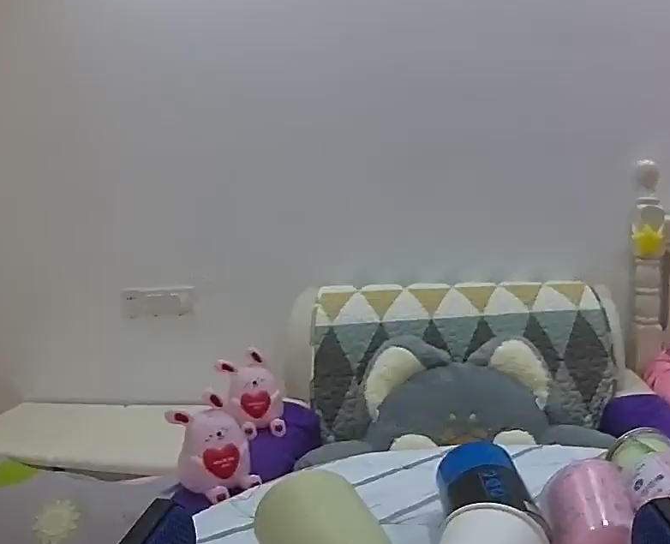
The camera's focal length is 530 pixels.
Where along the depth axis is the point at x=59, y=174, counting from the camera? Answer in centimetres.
Along the camera's viewing axis, the point at x=59, y=174 is 143 centimetres out.
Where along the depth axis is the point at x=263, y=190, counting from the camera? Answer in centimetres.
Along the camera's viewing axis, the point at x=263, y=190 is 133 centimetres out.
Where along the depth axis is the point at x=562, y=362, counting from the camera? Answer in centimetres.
Along the camera's viewing axis, the point at x=562, y=362 is 103 centimetres out.
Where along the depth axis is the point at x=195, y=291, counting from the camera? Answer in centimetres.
Along the camera's viewing axis, the point at x=195, y=291 is 140 centimetres out.
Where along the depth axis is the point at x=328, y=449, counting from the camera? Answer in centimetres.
Along the camera's viewing axis, the point at x=328, y=449 is 94 centimetres out.
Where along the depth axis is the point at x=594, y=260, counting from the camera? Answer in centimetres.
Along the camera's viewing axis, the point at x=594, y=260 is 120 centimetres out.
